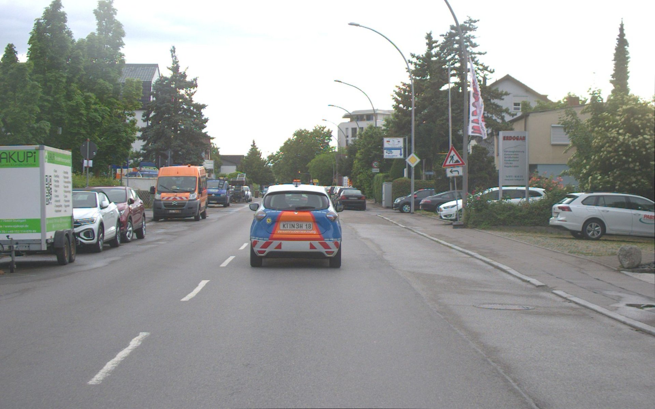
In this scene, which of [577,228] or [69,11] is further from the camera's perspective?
[69,11]

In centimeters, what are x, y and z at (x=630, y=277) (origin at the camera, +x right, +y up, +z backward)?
(545, -137, -2088)

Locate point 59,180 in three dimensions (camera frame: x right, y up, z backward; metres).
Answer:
(-5.15, 0.38, -22.61)

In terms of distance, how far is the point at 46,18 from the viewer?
46363 millimetres

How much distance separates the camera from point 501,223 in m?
40.9

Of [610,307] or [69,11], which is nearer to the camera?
[610,307]

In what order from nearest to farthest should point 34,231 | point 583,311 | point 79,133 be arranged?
point 583,311
point 34,231
point 79,133

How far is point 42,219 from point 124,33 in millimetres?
35806

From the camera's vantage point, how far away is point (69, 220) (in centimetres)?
2356

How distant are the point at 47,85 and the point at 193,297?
991 inches

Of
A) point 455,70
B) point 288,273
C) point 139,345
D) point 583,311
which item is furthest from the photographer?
point 455,70

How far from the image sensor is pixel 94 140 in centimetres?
4662

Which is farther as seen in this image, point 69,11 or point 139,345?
point 69,11

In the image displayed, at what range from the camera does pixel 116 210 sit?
28.5m

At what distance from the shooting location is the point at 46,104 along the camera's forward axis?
39.4 m

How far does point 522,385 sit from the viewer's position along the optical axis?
929 centimetres

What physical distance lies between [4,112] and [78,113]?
11950mm

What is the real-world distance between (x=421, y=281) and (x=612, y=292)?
3.05 m

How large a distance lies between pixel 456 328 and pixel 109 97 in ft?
145

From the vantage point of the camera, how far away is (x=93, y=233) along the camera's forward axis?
27.0m

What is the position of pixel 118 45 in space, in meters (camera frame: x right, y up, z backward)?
(-9.98, 7.45, -56.44)

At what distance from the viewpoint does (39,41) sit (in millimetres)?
46862

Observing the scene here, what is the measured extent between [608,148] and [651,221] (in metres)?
7.45
